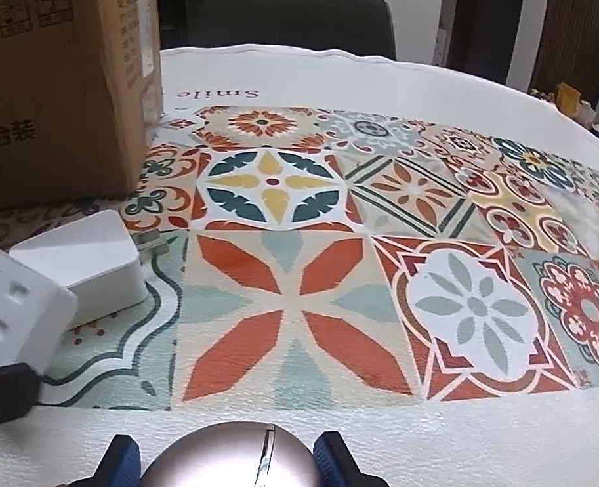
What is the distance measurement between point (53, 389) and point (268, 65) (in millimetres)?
458

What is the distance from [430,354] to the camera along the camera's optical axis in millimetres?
153

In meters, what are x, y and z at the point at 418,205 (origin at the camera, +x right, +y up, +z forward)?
(0.073, 0.025, 0.241)

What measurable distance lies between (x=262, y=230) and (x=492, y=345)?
12.2 cm

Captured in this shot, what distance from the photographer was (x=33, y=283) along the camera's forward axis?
0.365 feet

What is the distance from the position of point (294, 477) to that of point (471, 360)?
0.330 feet

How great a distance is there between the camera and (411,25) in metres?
1.30

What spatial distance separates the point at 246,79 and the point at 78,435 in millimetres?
398

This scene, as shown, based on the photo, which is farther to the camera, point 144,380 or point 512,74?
point 512,74

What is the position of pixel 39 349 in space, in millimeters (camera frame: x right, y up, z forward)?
(-81, -30, 105)

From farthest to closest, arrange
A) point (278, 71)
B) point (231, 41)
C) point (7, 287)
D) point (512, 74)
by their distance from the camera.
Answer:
point (512, 74) → point (231, 41) → point (278, 71) → point (7, 287)

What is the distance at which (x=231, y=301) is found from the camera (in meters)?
0.16

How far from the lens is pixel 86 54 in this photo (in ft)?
0.50

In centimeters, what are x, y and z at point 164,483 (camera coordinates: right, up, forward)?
(-3.0, -5.5, 7.8)

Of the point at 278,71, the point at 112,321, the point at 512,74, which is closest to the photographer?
the point at 112,321

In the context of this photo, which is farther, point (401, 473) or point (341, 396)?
point (341, 396)

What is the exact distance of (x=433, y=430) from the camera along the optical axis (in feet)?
0.42

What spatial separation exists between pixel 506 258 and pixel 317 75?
0.33 m

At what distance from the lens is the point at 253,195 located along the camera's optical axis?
226 millimetres

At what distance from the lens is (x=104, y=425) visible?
11.2cm

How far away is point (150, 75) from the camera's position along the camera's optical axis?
250 mm

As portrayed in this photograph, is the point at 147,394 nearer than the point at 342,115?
Yes

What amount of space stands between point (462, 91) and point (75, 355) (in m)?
0.57
